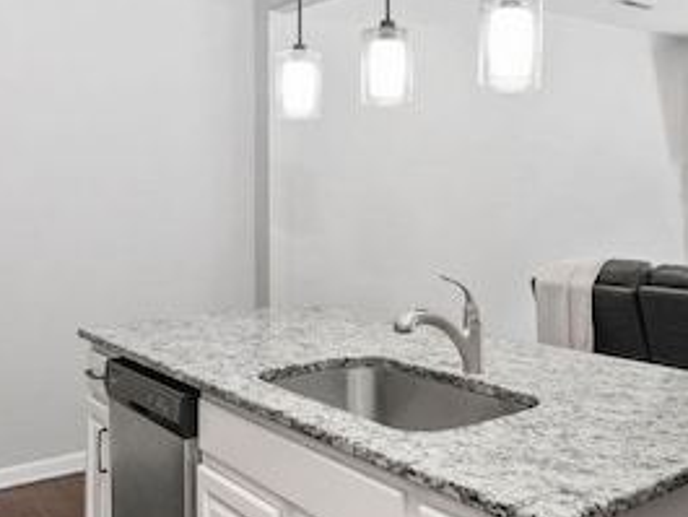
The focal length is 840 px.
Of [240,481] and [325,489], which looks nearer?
[325,489]

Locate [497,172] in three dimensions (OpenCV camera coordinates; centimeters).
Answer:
(105, -58, 558)

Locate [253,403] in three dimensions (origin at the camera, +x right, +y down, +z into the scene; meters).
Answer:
(-0.18, 0.31, 1.86)

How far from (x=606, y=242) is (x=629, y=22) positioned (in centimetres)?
172

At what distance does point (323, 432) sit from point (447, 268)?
386cm

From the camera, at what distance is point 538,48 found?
1.98m

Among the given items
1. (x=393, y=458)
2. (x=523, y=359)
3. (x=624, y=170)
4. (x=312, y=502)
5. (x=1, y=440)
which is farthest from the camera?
(x=624, y=170)

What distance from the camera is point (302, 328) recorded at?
9.34 feet

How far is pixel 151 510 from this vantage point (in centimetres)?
235

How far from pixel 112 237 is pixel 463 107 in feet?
7.72

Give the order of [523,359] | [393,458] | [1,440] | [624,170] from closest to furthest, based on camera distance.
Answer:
[393,458]
[523,359]
[1,440]
[624,170]

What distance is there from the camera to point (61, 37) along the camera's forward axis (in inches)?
161

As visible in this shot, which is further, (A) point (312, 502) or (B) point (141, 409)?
(B) point (141, 409)

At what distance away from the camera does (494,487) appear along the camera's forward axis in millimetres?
1271

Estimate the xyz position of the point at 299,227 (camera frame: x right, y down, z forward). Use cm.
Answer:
(-22, -17, 467)

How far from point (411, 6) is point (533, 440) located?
4.07m

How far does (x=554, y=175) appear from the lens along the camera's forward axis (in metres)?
5.91

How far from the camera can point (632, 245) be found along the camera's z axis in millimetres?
6497

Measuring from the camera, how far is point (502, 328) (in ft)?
18.5

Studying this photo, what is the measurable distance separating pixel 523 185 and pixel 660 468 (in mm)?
4572

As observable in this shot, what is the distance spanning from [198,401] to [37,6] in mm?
2616

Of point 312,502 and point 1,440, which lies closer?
point 312,502

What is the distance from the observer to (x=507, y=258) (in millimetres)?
5657
